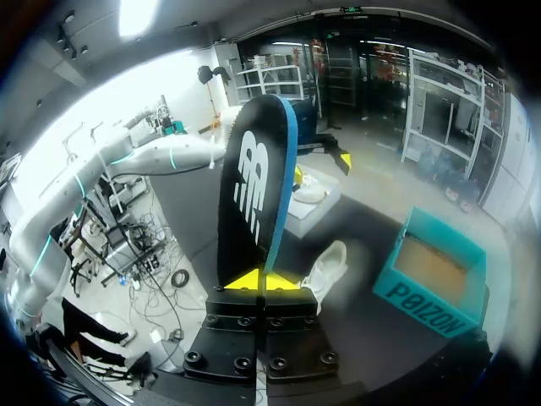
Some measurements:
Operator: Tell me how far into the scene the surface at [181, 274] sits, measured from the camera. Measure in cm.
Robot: approximately 149.2 cm
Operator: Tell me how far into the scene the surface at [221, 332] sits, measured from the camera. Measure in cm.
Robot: approximately 6.0 cm
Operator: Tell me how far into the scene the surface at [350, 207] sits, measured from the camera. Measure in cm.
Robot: approximately 71.2 cm
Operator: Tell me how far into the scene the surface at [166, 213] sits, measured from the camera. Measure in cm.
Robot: approximately 91.8 cm
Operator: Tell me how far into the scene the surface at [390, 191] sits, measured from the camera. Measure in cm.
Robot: approximately 185.2 cm
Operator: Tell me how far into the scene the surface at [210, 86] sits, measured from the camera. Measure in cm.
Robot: approximately 392.3 cm
